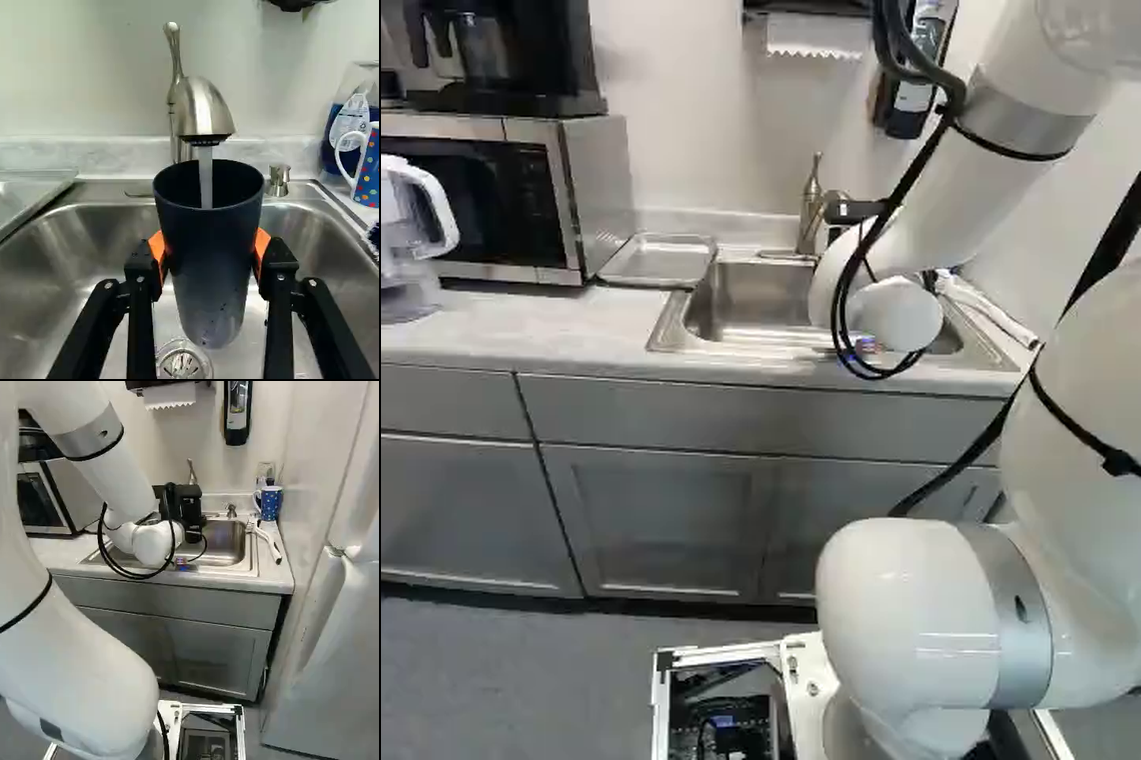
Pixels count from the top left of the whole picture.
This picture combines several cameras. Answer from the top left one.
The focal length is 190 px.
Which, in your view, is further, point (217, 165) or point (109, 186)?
point (109, 186)

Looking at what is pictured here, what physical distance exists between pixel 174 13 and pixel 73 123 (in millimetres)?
317

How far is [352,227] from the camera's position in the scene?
0.898 feet

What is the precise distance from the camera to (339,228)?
0.914ft

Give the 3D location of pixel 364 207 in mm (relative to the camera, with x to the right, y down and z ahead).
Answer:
(328, 35, 319)

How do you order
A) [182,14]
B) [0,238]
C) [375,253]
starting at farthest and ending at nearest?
[182,14], [0,238], [375,253]

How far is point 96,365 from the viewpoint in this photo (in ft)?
0.313

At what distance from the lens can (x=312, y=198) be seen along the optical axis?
0.355 m

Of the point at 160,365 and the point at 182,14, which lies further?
the point at 182,14

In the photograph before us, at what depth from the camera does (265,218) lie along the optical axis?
1.180ft

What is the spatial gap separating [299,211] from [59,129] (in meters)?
0.568

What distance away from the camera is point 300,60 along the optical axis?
0.370 m

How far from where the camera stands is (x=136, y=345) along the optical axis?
87mm

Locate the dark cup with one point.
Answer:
(212, 284)

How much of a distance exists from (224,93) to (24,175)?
509mm

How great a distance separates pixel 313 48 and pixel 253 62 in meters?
0.119

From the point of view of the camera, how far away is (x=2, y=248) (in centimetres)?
30.0

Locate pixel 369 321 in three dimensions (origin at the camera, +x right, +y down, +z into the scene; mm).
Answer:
(230, 169, 206)
